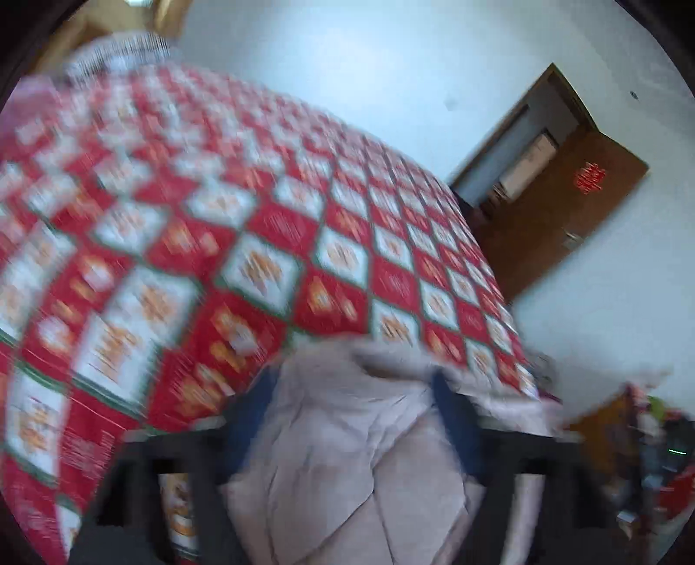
Now find how far pixel (236, 375) is from pixel (531, 320). In centimetres, please. Answer in JSON. Answer: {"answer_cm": 222.1}
Quick one: how much further out is pixel (252, 93) than pixel (328, 269)? In centimetres, please. Answer in JSON. Answer: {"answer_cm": 42.6}
Of the red-and-white patterned bedspread at pixel (216, 239) and pixel (531, 320), which is a longer way from the camera? Answer in JSON. Answer: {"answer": "pixel (531, 320)"}
How distant is the red-and-white patterned bedspread at pixel (216, 239) from pixel (425, 94)? In centimetres, please. Answer in JSON. Answer: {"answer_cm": 195.8}
Which is nearer to us in this shot, pixel (255, 340) or pixel (491, 315)? Answer in JSON. Answer: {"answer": "pixel (255, 340)"}
how far between pixel (491, 315) and pixel (252, 93)
In centimetres, please. Answer in JSON. Answer: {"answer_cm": 112.2}
